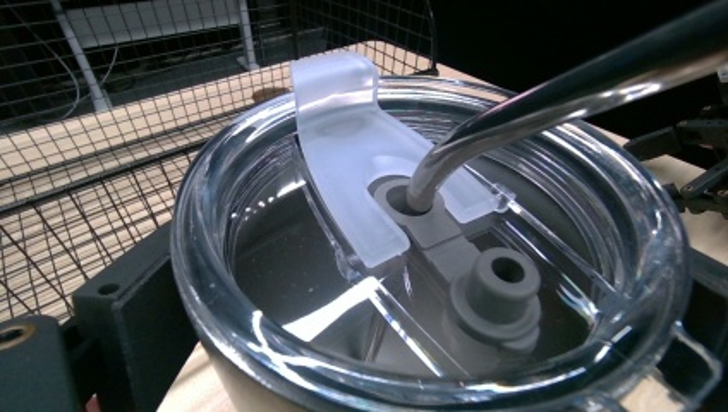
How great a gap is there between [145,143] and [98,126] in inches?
2.73

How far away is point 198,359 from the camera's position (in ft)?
0.691

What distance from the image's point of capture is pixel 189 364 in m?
0.208

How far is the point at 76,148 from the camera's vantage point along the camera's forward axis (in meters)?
0.369

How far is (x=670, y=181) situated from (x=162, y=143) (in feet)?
1.650

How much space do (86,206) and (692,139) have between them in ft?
1.698

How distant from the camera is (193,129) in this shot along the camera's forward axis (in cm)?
40.9

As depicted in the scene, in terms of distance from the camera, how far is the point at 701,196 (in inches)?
9.99

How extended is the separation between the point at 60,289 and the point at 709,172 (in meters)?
0.449

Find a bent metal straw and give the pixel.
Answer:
[557,95]

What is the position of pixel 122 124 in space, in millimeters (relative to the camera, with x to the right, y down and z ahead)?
(-267, -90, 412)

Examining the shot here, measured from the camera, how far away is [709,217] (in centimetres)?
31.1

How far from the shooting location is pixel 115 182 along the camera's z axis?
332mm

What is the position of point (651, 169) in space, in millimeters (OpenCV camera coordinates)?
(284, -36, 362)

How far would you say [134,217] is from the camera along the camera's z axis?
0.298 metres
